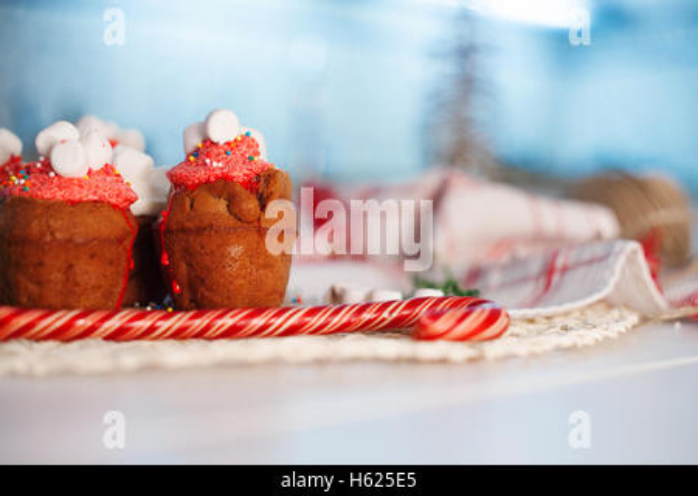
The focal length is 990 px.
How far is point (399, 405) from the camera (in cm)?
37.5
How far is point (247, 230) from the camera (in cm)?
45.1
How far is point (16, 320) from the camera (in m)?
0.411
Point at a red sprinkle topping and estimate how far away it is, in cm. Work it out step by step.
Location: (221, 165)
Opposite edges: (168, 172), (272, 165)
Apparent span = √((272 − 168)² + (172 − 165)²) = 104 px
Physical span ≈ 4.8 cm
Distance from the camera = focal length × physical span / apparent span = 990 × 4.8 / 104 = 45.7 cm
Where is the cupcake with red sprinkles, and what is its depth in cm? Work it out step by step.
Location: (224, 219)
Opposite edges: (222, 109), (224, 307)
Apparent span = √((224 − 222)² + (307 − 109)²) = 198 px
Physical span ≈ 9.0 cm
Distance from the camera = focal length × physical span / apparent span = 990 × 9.0 / 198 = 45.0 cm
